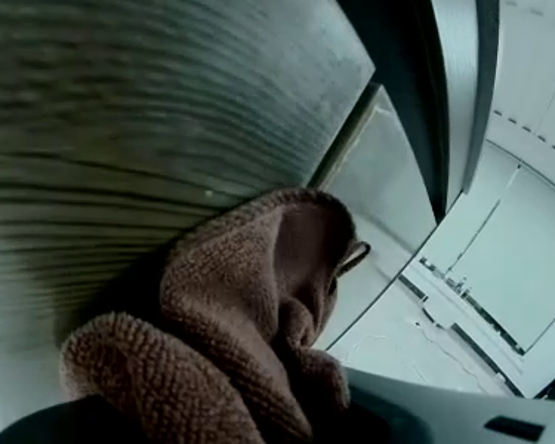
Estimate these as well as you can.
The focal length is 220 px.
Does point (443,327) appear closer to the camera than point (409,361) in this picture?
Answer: no
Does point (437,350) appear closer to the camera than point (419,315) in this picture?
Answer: yes
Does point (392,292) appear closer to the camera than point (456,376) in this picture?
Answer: no
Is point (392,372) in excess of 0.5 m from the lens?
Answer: yes
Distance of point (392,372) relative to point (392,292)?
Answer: 1.56 m
